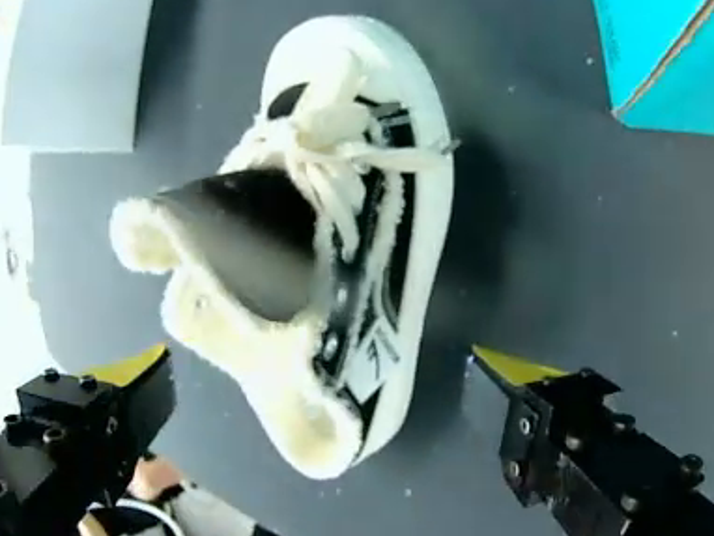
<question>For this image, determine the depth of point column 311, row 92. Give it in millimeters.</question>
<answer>~148 millimeters.</answer>
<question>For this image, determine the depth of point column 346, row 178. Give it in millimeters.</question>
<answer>~149 millimeters.</answer>
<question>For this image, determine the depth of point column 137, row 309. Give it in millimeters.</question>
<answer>~365 millimeters.</answer>
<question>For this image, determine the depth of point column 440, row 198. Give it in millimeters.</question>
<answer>~185 millimeters.</answer>
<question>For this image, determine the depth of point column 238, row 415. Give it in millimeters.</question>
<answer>~314 millimeters.</answer>
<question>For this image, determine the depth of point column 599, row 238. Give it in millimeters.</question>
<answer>~170 millimeters.</answer>
